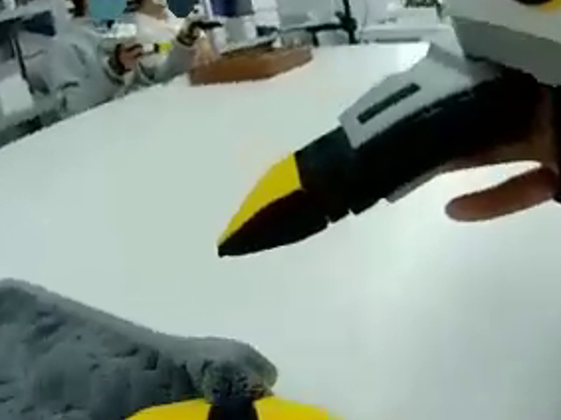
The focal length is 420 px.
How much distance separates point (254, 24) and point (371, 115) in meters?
4.311

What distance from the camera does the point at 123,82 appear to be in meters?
1.457

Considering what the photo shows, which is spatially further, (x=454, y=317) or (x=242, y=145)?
(x=242, y=145)

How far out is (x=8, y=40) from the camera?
221.1 cm

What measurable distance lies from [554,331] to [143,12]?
2.035 metres

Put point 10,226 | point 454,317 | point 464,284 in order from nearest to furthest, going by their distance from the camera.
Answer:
1. point 454,317
2. point 464,284
3. point 10,226

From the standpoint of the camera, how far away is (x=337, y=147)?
0.157 meters

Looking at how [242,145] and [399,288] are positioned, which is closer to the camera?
[399,288]

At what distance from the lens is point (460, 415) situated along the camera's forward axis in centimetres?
15.5

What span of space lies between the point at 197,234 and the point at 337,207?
0.636ft

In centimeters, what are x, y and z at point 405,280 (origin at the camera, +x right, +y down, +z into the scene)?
(7.7, 4.2, 24.8)

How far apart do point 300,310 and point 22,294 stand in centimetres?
17.0

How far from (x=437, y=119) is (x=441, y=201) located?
213 mm

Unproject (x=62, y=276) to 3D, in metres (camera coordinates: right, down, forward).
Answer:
(-0.167, 0.052, 0.291)

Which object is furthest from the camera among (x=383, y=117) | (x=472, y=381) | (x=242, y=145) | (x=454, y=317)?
(x=242, y=145)

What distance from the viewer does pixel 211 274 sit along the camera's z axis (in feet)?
0.912

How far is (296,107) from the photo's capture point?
69.7 cm

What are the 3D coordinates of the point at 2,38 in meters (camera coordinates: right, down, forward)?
(-1.796, -1.157, 2.167)

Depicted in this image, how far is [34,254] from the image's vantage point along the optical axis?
0.327 meters

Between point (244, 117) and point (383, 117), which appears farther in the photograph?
point (244, 117)

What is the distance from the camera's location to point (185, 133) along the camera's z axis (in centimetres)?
63.1

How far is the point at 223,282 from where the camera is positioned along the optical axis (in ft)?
0.878

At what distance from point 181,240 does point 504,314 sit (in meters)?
0.239
